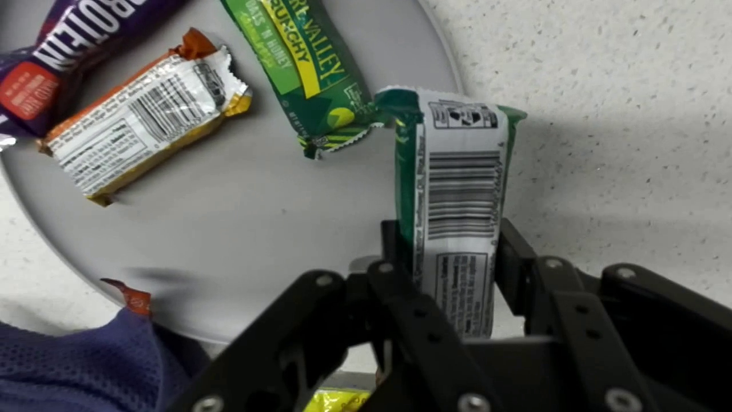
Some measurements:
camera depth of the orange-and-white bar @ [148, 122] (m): 0.21
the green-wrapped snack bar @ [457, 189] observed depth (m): 0.14
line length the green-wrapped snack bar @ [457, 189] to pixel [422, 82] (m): 0.10
